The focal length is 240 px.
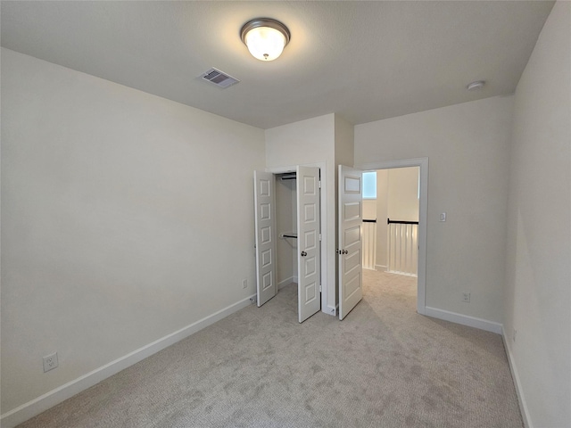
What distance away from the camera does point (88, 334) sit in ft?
6.66

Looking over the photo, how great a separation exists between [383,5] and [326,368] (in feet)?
8.94

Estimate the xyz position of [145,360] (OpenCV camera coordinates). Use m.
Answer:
(-1.39, 1.46, 2.35)

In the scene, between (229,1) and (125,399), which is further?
(125,399)

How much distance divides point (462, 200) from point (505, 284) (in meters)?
0.99

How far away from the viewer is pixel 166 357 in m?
2.40

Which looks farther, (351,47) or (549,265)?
(351,47)

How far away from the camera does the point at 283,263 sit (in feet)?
13.8

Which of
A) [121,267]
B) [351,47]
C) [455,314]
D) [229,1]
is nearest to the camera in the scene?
[229,1]

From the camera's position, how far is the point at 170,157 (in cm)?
256

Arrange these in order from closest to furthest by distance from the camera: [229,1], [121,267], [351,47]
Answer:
[229,1] → [351,47] → [121,267]

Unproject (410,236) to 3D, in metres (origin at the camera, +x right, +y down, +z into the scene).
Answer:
(2.47, 0.45, 4.66)

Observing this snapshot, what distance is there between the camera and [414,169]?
5.01 meters

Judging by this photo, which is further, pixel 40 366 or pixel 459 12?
pixel 40 366

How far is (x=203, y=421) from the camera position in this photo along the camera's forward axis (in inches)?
66.3

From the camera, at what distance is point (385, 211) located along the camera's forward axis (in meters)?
4.82

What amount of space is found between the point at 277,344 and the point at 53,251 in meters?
2.17

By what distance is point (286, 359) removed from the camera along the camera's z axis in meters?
2.30

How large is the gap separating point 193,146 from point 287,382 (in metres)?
2.60

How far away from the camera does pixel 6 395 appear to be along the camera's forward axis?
1653 millimetres

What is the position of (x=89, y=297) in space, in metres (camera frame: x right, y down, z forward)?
(-1.68, 0.72, 2.03)

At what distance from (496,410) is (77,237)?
347 centimetres

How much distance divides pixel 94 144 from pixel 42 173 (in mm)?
424
